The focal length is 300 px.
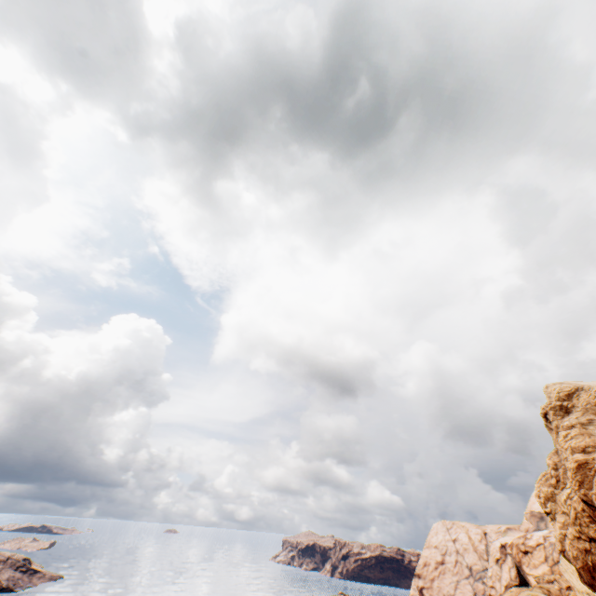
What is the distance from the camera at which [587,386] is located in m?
37.2

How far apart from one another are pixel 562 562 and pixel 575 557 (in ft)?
210

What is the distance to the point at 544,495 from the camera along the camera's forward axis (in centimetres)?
3172

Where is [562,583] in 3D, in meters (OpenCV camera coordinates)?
(61.01, 65.73, 68.62)

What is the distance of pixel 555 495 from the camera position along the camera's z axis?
3053 cm

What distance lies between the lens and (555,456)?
3294cm

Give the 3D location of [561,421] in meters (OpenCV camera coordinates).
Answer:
(32.66, 15.32, 37.00)

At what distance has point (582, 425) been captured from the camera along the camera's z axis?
34344mm

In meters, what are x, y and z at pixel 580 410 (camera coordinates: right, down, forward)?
(33.94, 13.47, 35.78)

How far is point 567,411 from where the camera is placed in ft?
122

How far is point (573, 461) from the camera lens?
88.4 feet

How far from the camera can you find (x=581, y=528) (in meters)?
25.9

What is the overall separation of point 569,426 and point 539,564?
76828mm

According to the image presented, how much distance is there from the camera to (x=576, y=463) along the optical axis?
26672mm
